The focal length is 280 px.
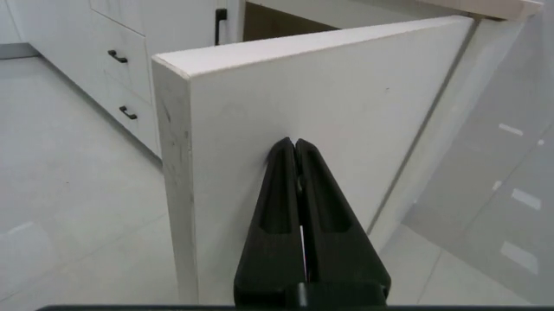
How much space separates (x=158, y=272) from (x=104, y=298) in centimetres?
12.4

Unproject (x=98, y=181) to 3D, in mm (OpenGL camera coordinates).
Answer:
(-586, -88, -934)

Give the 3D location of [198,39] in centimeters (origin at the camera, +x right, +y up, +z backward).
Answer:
(-17.5, 26.7, -64.7)

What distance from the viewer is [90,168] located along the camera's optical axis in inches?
38.53

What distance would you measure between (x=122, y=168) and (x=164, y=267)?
44.4 cm

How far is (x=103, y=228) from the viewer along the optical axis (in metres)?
0.799

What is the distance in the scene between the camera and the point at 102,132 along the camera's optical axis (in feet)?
3.736

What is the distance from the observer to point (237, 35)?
0.567m

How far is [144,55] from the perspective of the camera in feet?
2.796

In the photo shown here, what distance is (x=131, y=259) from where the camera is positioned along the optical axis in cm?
73.4

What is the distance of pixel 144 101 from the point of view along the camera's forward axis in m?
0.963

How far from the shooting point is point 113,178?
950 mm

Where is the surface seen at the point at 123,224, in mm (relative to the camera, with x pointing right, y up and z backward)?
(-438, -200, -815)

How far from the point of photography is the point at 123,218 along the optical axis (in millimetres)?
830
